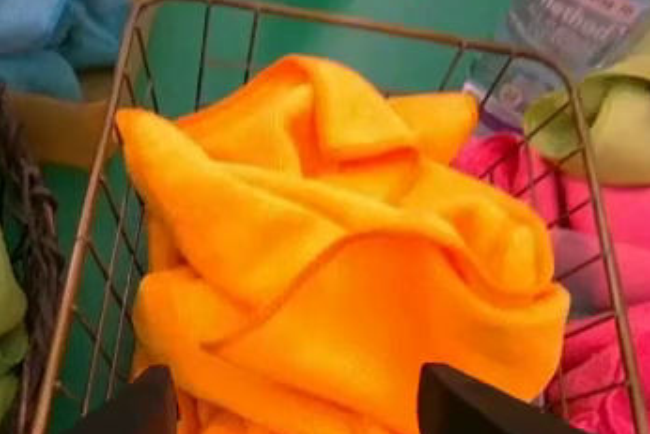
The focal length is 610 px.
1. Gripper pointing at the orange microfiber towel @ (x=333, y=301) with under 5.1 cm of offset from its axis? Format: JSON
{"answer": true}
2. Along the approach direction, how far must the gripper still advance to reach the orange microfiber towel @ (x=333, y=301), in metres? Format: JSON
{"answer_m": 0.112}
